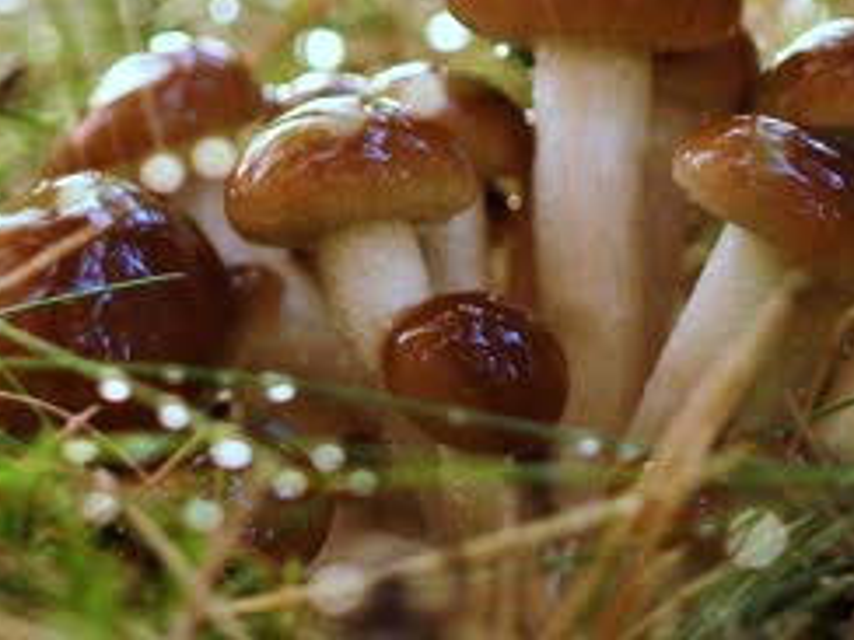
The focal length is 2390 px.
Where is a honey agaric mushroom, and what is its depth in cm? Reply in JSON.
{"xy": [593, 96], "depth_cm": 32.6}
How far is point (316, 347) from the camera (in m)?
0.331
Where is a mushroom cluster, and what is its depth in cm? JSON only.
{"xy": [551, 218], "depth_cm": 33.1}
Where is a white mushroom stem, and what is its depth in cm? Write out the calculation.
Position in the image: (593, 222)
Edges: (586, 47), (603, 431)
Size in the image = √((603 − 586)² + (431 − 47)²) = 384 px
True size ≈ 5.3 cm
Distance from the camera = focal length × true size / size in the image = 2390 × 5.3 / 384 = 33.0 cm
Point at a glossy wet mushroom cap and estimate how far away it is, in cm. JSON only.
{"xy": [89, 292], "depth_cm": 29.4}
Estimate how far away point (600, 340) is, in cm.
32.3
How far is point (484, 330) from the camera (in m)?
0.294
